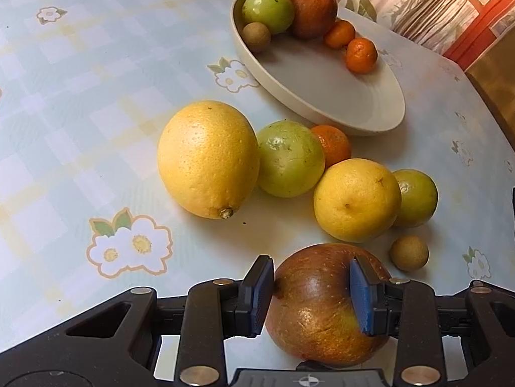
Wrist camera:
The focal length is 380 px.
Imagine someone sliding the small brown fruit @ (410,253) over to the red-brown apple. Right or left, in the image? left
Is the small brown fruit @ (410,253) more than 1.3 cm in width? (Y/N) Y
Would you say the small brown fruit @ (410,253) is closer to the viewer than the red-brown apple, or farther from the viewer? farther
